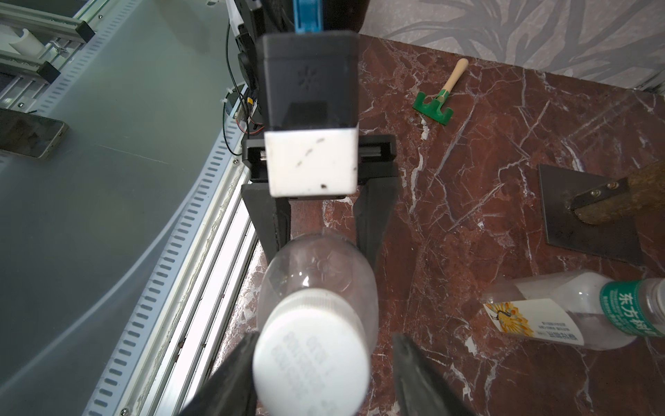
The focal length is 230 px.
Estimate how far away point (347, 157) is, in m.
0.08
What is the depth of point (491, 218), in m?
0.39
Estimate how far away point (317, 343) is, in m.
0.07
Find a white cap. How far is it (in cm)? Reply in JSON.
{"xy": [310, 353], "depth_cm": 7.5}
